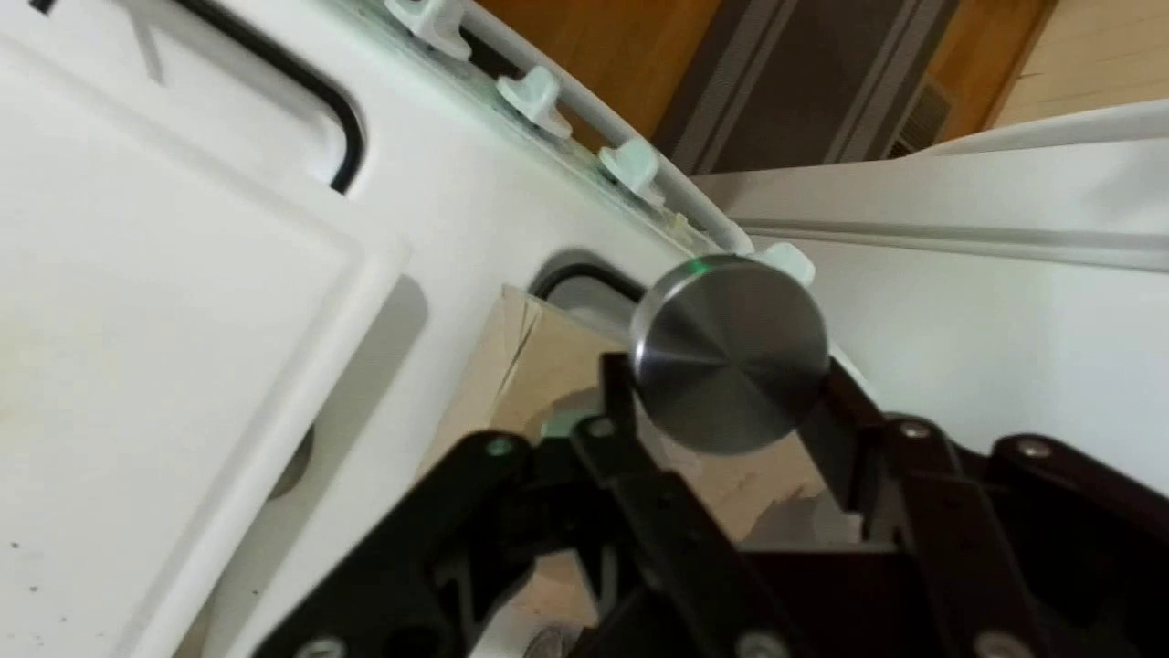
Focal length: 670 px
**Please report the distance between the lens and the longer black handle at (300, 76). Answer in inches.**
It's roughly 11.5 inches from the lens.

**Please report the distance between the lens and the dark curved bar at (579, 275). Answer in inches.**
It's roughly 13.6 inches from the lens.

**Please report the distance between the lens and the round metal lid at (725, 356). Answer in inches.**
It's roughly 5.9 inches from the lens.

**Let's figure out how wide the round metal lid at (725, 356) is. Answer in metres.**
roughly 0.044 metres

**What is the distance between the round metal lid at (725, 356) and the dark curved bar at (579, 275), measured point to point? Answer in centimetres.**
Just about 20.3 centimetres.

